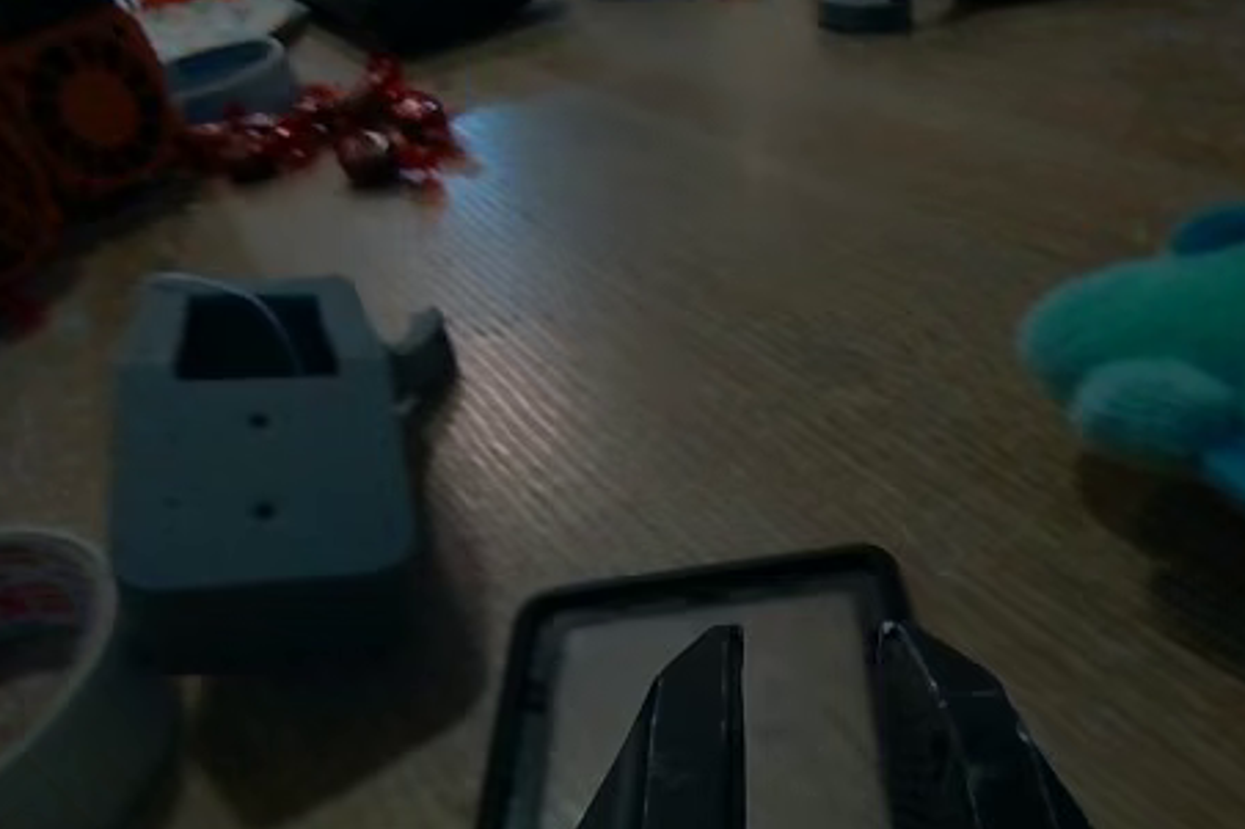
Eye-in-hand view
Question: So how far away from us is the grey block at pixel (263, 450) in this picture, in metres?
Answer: 0.185 metres.

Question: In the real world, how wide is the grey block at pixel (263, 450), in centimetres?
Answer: 4.8 centimetres.

